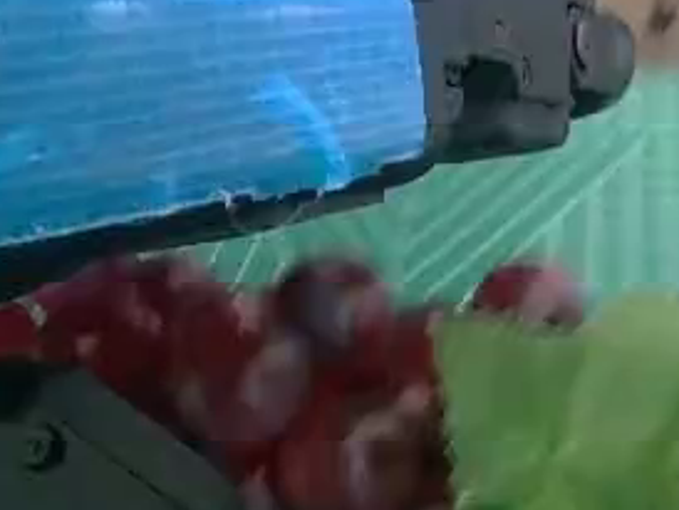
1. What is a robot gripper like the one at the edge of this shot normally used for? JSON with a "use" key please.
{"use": "grasping, holding and moving objects"}
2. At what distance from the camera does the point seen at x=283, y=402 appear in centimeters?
The camera's distance to the point seen at x=283, y=402 comes out to 12.7 centimeters.
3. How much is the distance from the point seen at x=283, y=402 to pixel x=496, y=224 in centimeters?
The real-world distance between the point seen at x=283, y=402 and pixel x=496, y=224 is approximately 16.3 centimeters.
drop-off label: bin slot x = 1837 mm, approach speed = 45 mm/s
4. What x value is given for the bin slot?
1837 mm
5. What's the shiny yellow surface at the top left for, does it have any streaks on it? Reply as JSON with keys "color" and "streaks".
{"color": "blue, not yellow", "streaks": true}
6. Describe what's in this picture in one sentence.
A blurry close-up shows dark gripper parts, one with a shiny blue surface, over a cluster of glossy dark red round items, with a light green thing at lower right and a ridged green surface behind.
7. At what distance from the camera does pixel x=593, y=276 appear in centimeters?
The camera's distance to pixel x=593, y=276 comes out to 24.9 centimeters.
